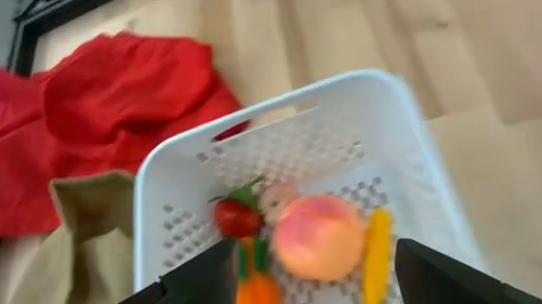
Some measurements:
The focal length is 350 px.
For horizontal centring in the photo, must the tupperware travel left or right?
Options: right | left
right
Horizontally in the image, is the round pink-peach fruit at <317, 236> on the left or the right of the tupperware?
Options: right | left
right
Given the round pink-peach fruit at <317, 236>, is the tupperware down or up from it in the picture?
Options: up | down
up
